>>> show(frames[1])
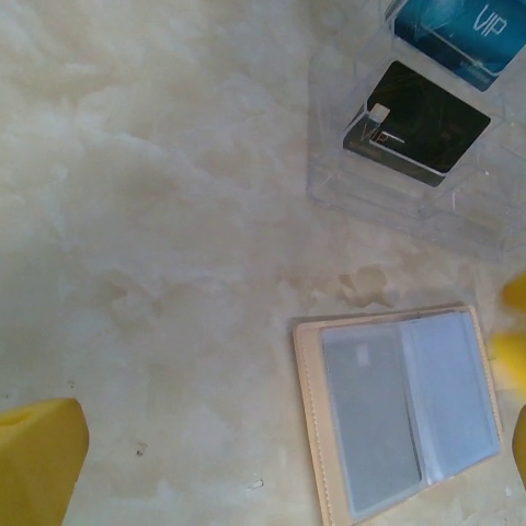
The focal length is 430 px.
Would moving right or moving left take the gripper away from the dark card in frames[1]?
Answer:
Left.
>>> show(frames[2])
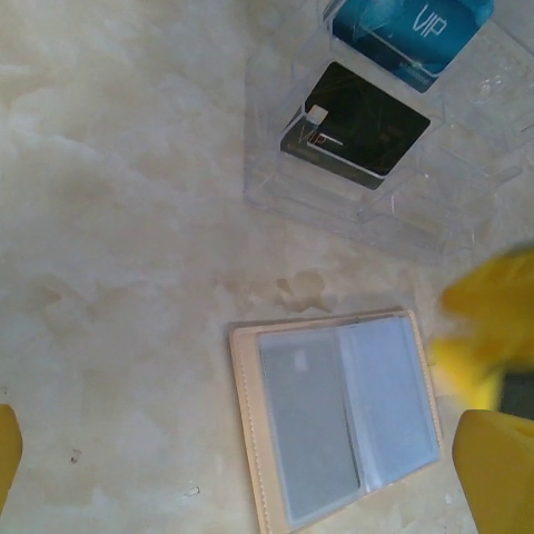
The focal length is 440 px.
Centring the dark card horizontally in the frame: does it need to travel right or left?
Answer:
Left.
